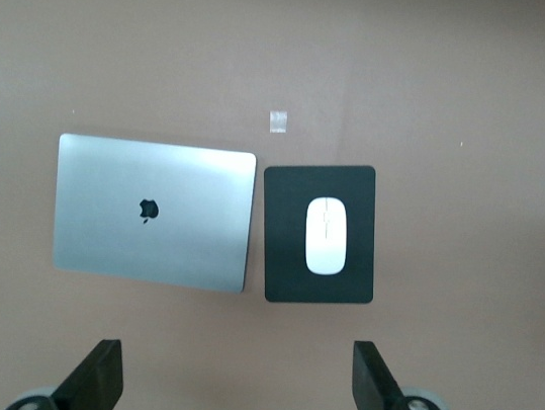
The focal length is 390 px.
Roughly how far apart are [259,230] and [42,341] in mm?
404

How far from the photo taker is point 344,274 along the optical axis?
0.592 meters

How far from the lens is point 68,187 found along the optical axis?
23.33 inches

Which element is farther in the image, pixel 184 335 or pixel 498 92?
pixel 184 335

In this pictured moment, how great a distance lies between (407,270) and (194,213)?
0.329 metres

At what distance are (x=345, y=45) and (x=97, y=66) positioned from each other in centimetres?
37.1

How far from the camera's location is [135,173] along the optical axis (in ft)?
1.914

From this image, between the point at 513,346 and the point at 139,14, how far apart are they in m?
0.745

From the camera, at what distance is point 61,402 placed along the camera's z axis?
0.113m

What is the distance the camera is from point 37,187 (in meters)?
0.606

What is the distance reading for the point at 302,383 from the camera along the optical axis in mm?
613

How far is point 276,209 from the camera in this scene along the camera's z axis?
589 millimetres

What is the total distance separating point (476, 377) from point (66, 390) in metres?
0.641

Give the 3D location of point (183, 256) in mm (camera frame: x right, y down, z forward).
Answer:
(-135, 78, 593)

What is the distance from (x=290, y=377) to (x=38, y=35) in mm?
653

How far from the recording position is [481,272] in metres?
0.582

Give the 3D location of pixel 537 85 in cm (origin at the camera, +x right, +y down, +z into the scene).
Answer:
(37.1, -16.7, 55.3)

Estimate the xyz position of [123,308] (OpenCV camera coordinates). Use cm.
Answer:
(-23.7, 16.4, 61.7)

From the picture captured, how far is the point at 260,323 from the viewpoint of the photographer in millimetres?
607

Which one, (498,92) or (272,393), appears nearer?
(498,92)
